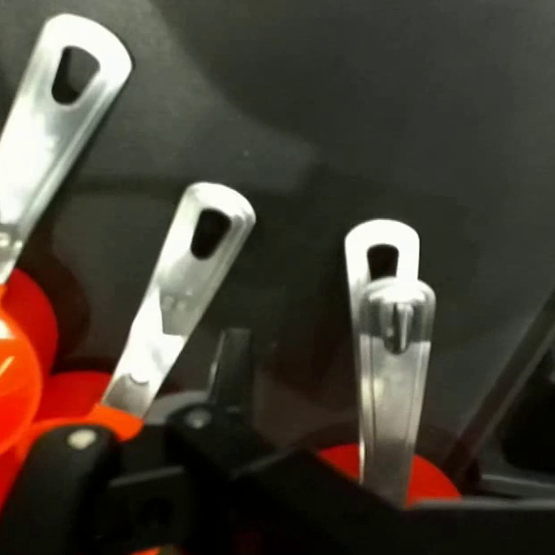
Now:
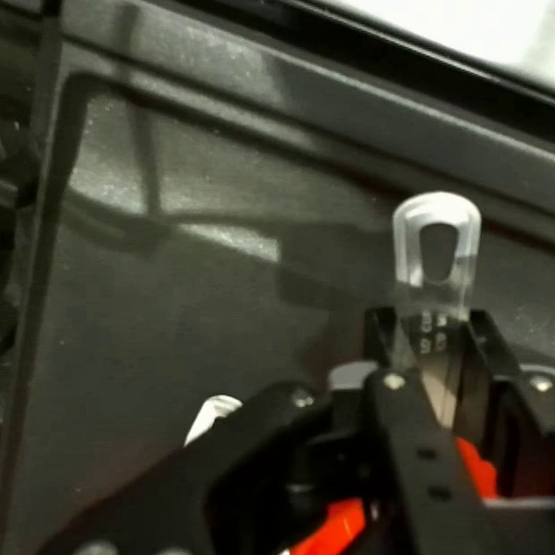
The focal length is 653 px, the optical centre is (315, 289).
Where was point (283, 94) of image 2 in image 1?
out of view
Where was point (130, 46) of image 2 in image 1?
out of view
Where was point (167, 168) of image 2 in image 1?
out of view
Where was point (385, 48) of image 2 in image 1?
out of view
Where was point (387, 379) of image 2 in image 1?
on the gripper
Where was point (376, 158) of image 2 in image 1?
out of view
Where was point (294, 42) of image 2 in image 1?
out of view
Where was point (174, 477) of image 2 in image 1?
on the gripper
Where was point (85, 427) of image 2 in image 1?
out of view
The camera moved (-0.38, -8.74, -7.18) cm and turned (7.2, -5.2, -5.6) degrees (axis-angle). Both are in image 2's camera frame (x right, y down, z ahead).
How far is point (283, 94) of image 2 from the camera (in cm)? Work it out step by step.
Same point in image 1: out of view, so can't triangulate
Depth ≈ 17.7 cm
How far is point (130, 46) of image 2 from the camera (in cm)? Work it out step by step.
Same point in image 1: out of view, so can't triangulate
Depth ≈ 17.4 cm
